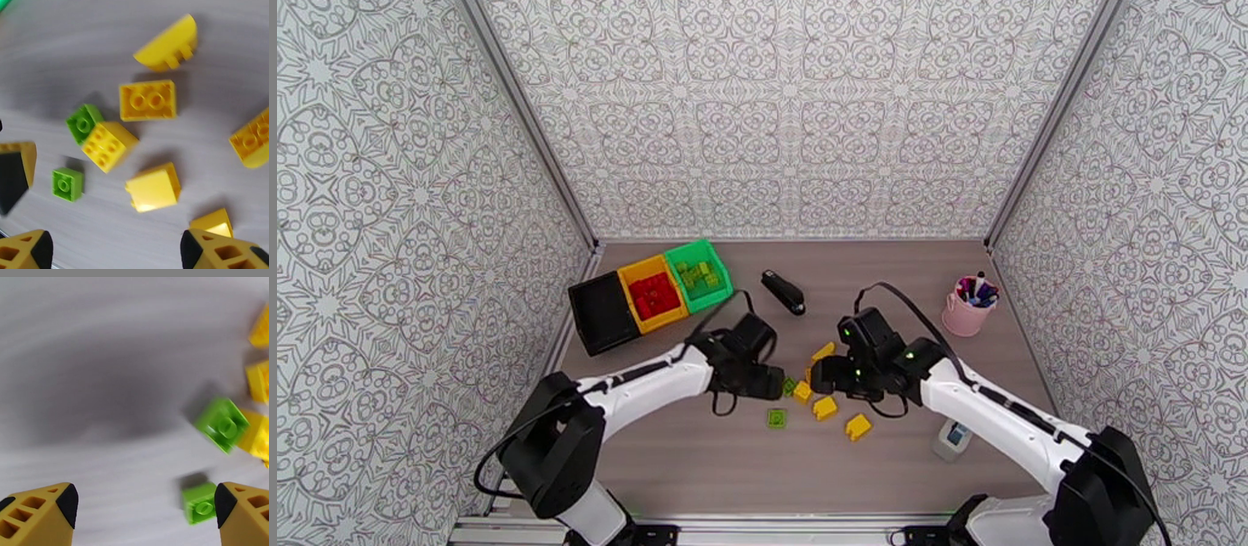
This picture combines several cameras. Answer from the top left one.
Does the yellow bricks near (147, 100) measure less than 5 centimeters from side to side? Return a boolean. True
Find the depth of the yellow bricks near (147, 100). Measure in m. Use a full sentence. The z-distance from the camera to the yellow bricks near (147, 100) is 0.174 meters.
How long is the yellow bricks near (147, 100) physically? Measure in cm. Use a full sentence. Based on the photo, the length of the yellow bricks near (147, 100) is estimated at 5.0 centimeters.
